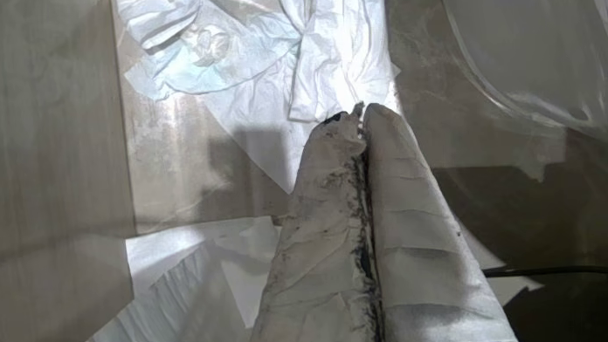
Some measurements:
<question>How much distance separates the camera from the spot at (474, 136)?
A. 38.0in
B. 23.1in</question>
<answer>B. 23.1in</answer>
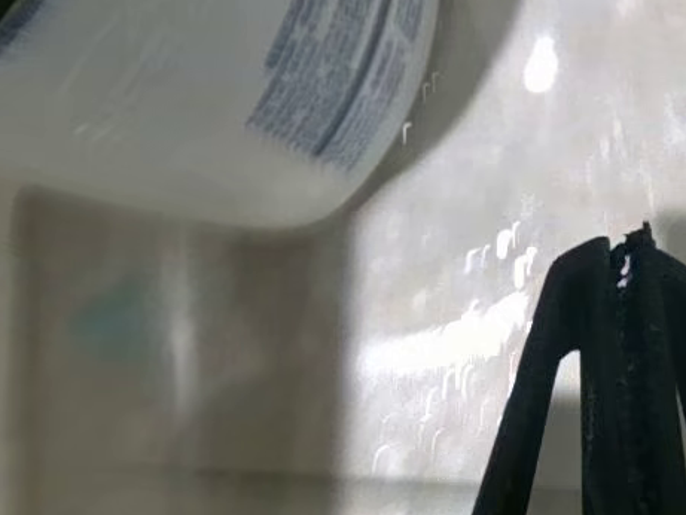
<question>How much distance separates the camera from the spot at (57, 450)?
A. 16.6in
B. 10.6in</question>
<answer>B. 10.6in</answer>
